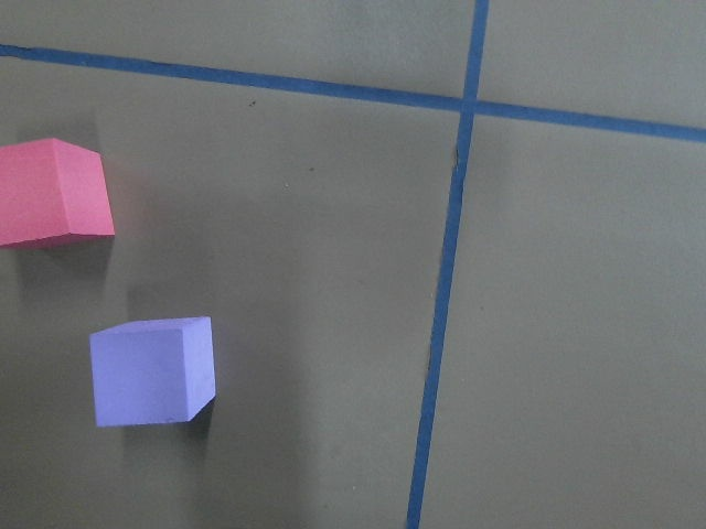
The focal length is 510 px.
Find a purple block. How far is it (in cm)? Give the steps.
Position in the image: (152, 364)
Edges: (93, 375), (213, 368)
Apparent size = √((213 − 93)² + (375 − 368)²) = 120 px
Actual size ≈ 7.9 cm
Distance = focal length × actual size ÷ apparent size = 510 × 7.9 ÷ 120 = 33.6 cm
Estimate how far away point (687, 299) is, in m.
0.38
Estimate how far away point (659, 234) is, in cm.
37.8
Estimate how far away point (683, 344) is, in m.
0.38
